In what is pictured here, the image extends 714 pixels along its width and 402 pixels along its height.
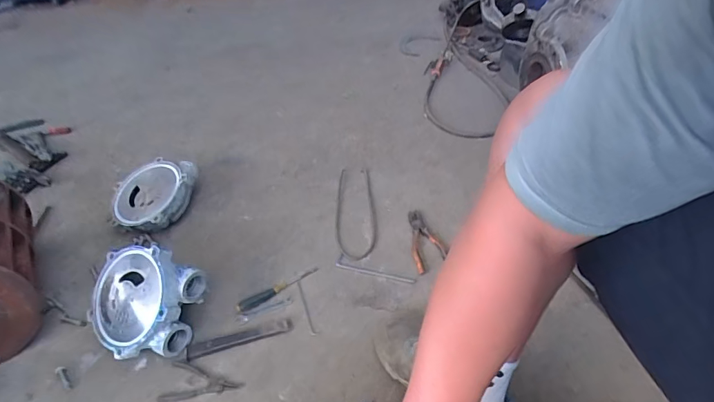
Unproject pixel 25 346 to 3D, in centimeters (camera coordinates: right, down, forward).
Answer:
(-64.9, 28.5, 83.5)

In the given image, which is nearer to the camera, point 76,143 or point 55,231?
point 55,231

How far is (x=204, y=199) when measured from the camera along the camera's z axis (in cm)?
111.5

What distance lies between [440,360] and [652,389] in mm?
568

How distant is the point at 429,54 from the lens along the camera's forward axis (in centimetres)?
145.8

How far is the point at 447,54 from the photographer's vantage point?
4.762 ft

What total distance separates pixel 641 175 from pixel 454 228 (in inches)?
29.25

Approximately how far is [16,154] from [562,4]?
5.201ft

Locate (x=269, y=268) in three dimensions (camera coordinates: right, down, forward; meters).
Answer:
(-0.194, 0.149, 0.943)

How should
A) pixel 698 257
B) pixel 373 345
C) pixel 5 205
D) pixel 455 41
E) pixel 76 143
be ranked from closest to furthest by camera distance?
pixel 698 257, pixel 373 345, pixel 5 205, pixel 76 143, pixel 455 41

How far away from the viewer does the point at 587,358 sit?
30.24 inches

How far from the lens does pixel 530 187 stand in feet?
1.066

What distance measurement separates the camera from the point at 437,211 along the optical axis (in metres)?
1.039

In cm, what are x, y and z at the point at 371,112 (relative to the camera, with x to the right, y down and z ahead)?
(4.4, -27.3, 131.1)

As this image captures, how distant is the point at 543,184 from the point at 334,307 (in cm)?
63.3

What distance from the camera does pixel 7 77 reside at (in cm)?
149.5

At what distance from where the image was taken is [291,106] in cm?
135.7

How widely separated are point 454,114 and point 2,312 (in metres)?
1.168

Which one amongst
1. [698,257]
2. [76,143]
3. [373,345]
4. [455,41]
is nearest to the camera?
[698,257]

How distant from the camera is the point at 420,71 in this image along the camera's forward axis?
141.3 centimetres

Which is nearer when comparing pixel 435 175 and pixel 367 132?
pixel 435 175

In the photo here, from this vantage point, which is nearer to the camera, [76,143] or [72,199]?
[72,199]

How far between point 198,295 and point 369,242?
38.3cm
